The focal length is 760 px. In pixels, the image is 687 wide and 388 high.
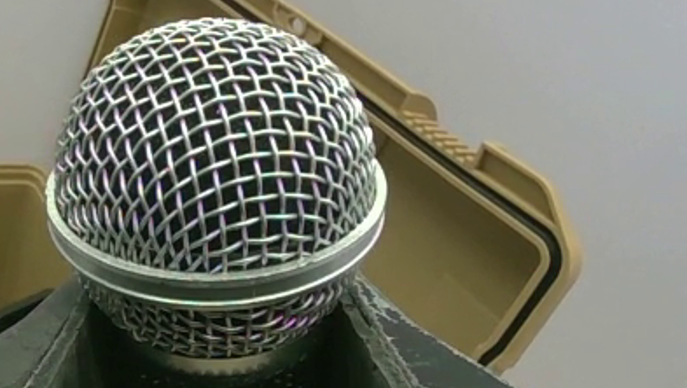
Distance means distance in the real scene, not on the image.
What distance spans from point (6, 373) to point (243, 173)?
37 millimetres

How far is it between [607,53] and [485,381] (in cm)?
59.2

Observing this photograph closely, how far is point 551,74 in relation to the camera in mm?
644

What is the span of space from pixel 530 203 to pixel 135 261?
0.296 meters

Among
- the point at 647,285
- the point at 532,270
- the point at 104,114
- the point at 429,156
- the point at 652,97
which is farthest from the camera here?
the point at 647,285

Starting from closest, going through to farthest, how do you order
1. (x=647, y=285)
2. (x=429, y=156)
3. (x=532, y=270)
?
(x=532, y=270) → (x=429, y=156) → (x=647, y=285)

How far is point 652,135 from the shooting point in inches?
25.97

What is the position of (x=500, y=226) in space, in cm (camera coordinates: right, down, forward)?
(7.5, 1.6, 38.9)

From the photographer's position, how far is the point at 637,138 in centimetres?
66.1

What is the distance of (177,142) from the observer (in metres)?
0.097

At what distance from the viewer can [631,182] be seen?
677 mm

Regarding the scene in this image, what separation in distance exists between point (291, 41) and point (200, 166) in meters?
0.027

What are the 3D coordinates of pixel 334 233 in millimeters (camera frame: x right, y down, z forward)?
(-2, 5, 103)

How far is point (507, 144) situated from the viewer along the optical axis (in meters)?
0.669

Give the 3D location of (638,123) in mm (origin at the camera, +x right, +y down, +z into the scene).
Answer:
(235, -58, 656)

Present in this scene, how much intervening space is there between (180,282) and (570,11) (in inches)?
22.91

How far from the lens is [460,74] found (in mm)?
649

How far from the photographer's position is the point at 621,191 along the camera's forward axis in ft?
2.235

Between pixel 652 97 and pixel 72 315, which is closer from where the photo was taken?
pixel 72 315

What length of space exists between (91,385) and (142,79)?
4.6 cm

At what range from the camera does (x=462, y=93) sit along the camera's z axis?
0.655 meters

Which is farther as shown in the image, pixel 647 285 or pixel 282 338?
pixel 647 285

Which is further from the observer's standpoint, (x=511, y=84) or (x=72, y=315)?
(x=511, y=84)
